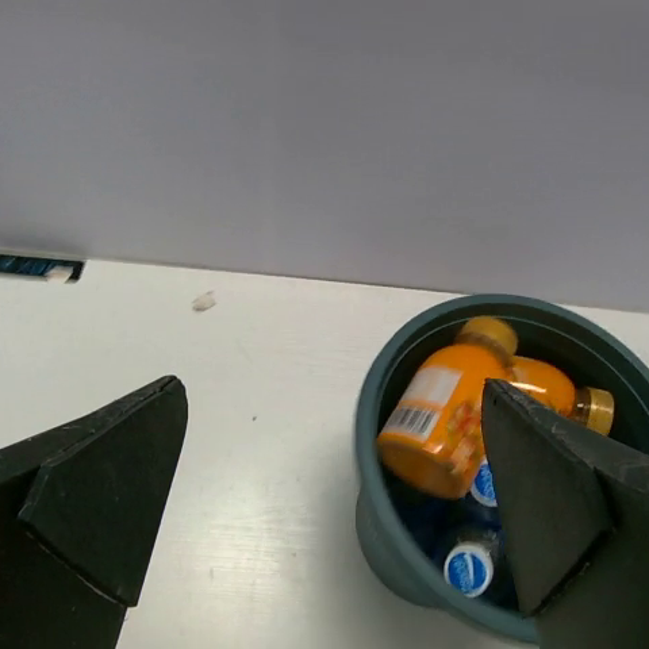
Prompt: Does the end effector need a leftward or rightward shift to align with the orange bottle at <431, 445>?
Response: It's right for the orange bottle at <431, 445>.

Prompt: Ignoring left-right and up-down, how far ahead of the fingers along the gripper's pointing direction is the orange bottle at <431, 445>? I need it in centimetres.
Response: 5.8 centimetres more.

